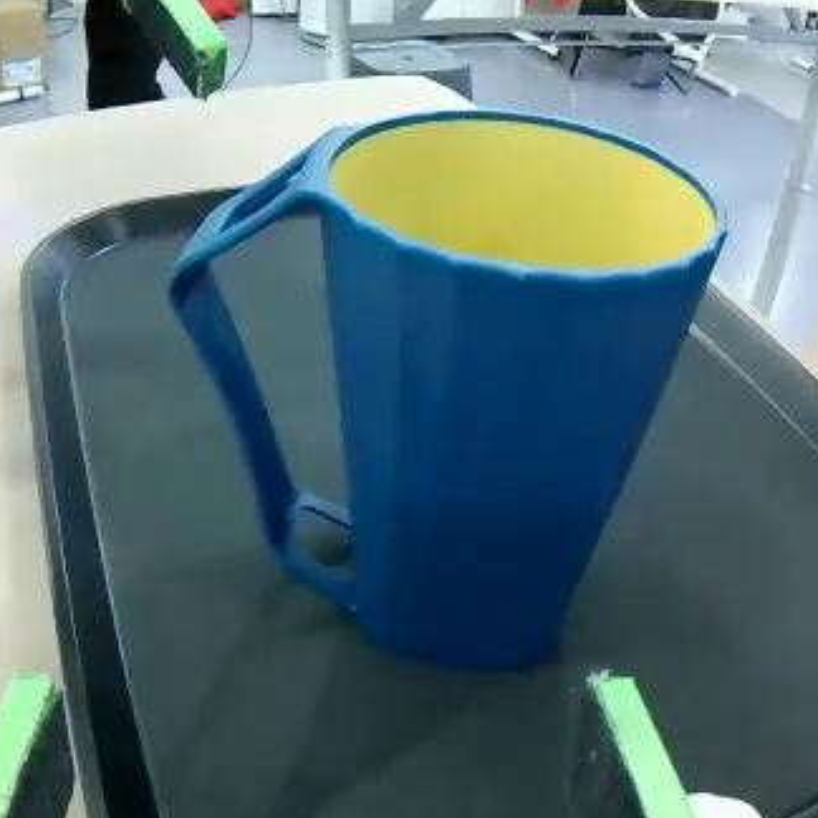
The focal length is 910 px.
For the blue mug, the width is 10.1 centimetres.
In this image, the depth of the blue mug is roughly 20.1 centimetres.
